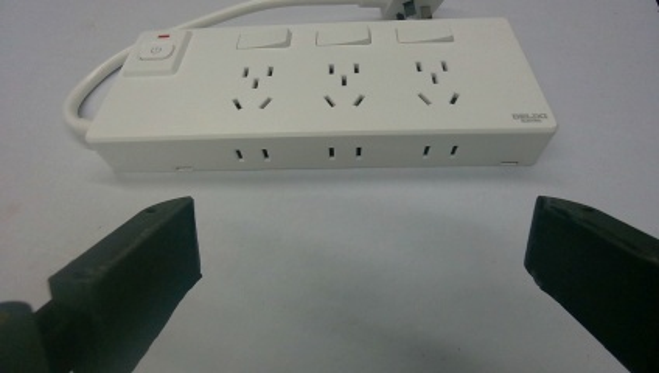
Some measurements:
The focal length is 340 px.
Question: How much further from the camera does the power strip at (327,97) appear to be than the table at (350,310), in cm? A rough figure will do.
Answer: 3

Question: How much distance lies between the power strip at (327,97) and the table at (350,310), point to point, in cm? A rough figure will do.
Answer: 10

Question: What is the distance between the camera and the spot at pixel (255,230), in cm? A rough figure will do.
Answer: 15

